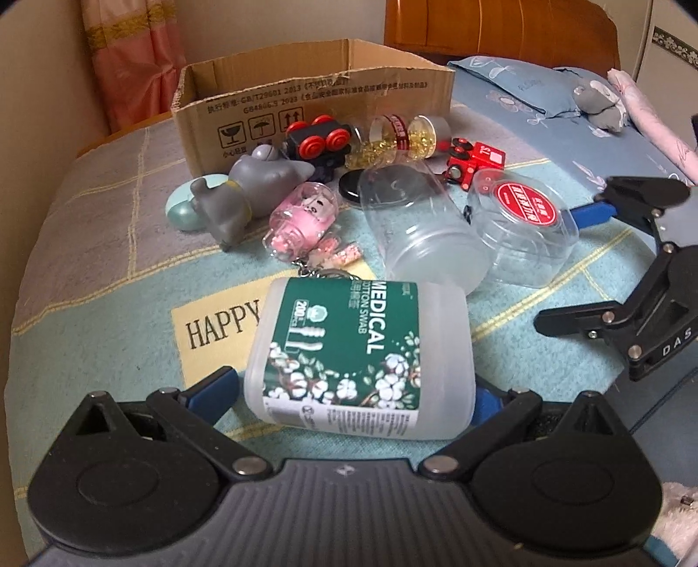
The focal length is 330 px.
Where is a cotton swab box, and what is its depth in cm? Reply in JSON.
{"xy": [357, 353], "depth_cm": 11.3}
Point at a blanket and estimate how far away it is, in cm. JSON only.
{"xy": [109, 270], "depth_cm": 19.1}
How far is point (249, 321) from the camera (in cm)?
17.2
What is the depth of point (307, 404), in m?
0.106
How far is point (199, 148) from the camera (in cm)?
21.2
